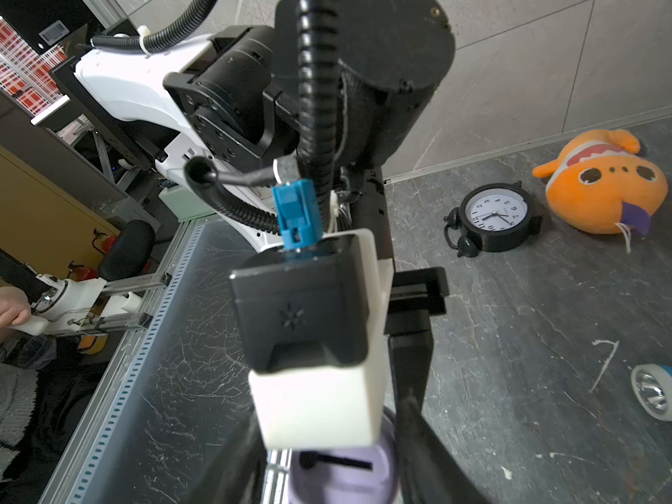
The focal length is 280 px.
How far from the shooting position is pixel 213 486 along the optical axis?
2.38 inches

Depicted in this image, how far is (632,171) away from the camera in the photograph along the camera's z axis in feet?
1.137

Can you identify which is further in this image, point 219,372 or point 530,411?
point 219,372

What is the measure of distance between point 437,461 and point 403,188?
22.84 inches

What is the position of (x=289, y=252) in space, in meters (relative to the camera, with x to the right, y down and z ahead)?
(-0.013, 0.000, 0.075)

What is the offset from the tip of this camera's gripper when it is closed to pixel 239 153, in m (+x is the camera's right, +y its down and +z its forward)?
(-0.062, -0.109, 0.084)

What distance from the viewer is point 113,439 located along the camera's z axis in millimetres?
537

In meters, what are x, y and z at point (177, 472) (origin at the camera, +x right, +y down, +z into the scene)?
(-0.258, 0.335, 0.458)

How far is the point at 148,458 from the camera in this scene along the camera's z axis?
1.608ft

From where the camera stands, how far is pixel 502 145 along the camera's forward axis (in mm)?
616

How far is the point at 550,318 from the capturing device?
1.223 ft

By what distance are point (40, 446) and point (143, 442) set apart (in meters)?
0.342

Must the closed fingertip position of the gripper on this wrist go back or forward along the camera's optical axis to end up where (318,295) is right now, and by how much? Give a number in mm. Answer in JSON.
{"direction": "back", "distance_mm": 31}

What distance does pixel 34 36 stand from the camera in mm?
523

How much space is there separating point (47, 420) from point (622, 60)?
1324mm

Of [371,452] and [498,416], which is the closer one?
[371,452]

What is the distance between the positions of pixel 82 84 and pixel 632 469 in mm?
627

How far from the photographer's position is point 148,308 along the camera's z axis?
2.317 feet

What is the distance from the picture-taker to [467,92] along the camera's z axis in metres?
0.546

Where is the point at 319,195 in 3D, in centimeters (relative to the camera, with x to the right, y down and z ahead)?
(-0.5, -1.7, 9.0)

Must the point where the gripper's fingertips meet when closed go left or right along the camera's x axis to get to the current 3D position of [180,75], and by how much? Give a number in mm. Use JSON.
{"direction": "left", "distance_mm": 101}

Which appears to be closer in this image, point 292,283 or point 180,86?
point 292,283

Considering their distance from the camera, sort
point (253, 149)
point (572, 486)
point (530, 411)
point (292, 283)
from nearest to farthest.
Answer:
point (292, 283)
point (253, 149)
point (572, 486)
point (530, 411)

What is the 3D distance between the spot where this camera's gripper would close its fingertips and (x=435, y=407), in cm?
33.4

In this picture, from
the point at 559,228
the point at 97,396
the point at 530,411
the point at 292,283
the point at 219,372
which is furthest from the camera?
the point at 97,396

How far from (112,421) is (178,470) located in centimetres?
21.1

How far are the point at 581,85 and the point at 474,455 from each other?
0.605m
